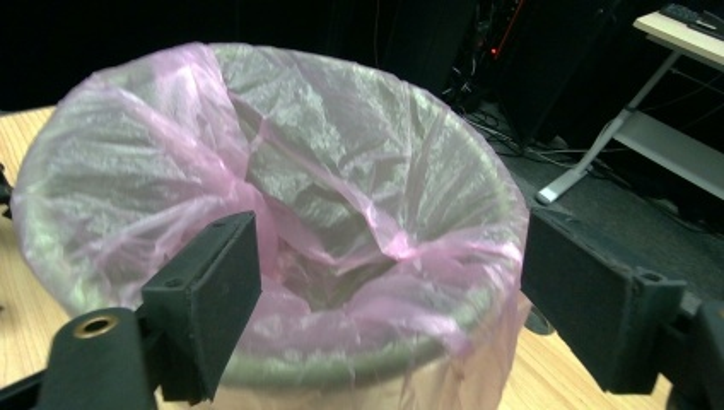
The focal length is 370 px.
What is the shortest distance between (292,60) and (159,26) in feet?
3.80

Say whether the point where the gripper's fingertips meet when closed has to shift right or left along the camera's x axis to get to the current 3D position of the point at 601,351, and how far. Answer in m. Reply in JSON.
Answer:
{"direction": "right", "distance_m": 0.037}

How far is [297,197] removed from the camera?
21.7 centimetres

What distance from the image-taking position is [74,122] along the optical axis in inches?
5.95

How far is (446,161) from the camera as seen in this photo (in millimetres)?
221

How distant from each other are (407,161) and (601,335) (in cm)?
16.1

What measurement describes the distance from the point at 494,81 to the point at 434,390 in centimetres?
209.7

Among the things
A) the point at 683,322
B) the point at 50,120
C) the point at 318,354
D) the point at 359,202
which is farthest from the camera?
the point at 359,202

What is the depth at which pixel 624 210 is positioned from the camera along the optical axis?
1.69 meters

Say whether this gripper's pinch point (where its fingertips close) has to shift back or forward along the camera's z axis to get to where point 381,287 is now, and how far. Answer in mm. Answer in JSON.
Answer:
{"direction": "forward", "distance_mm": 42}

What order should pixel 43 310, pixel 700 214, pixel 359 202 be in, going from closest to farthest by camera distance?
1. pixel 359 202
2. pixel 43 310
3. pixel 700 214

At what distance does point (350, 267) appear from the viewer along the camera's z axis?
229mm

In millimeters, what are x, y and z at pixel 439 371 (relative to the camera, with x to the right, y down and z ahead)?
(27, 57, 126)

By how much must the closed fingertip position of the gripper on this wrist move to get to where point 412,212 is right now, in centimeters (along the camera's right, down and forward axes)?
(2.1, -0.5, 10.1)

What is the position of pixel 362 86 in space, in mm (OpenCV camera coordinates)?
(2, -79, 244)

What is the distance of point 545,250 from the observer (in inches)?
3.45

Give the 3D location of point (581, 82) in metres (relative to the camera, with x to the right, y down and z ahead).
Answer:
(0.938, -0.523, 1.560)

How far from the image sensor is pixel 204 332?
0.07 metres

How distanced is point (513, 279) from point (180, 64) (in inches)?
7.77

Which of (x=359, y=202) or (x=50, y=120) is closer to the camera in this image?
(x=50, y=120)

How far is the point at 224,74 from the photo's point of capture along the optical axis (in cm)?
22.1

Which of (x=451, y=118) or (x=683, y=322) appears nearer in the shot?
(x=683, y=322)

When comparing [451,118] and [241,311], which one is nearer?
[241,311]

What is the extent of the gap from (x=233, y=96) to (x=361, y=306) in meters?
0.14

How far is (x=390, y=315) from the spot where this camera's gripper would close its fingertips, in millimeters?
38

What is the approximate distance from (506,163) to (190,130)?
1.78 meters

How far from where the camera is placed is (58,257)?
0.382 feet
